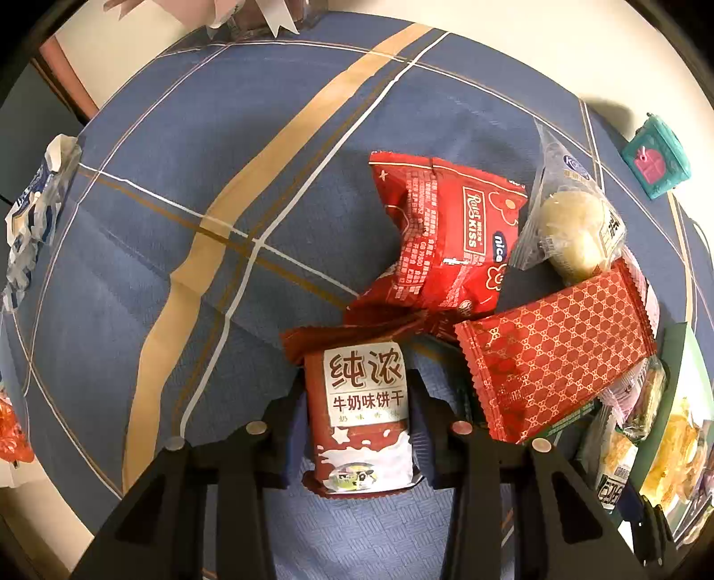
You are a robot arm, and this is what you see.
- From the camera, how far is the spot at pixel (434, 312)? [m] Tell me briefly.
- Looks like 0.107m.
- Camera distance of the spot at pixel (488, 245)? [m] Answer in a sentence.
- I'd estimate 0.092m.
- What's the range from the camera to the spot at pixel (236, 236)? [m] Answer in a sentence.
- The depth is 0.137m.
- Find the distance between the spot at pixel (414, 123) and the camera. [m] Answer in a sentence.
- It's about 0.156m away.
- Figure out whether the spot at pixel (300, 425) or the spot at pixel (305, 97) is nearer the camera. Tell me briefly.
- The spot at pixel (300, 425).
